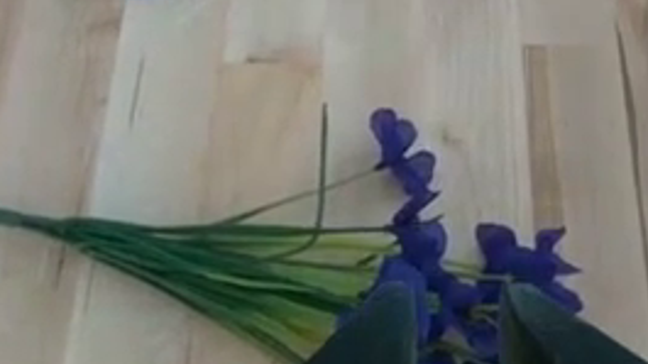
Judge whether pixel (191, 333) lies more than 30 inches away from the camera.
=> Nope
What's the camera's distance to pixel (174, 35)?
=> 14.0 inches
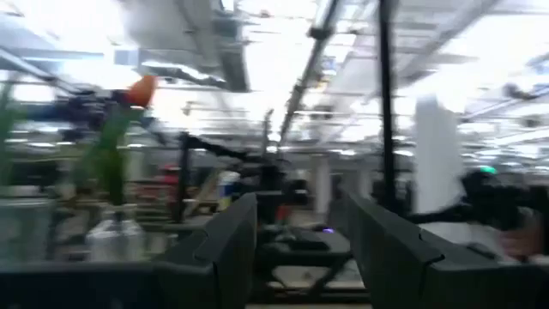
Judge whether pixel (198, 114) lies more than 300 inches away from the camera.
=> Nope
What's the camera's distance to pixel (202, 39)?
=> 142.7 inches
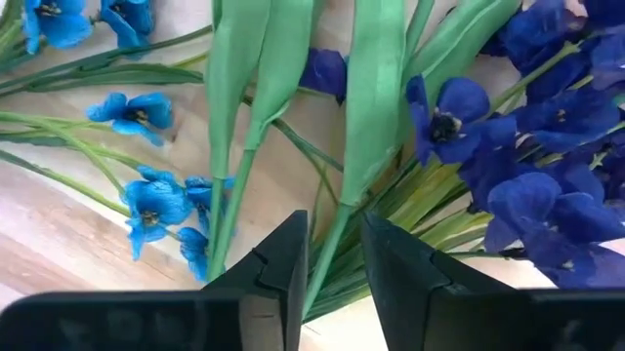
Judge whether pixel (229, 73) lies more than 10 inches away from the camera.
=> Nope
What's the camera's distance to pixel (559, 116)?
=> 3.7 inches
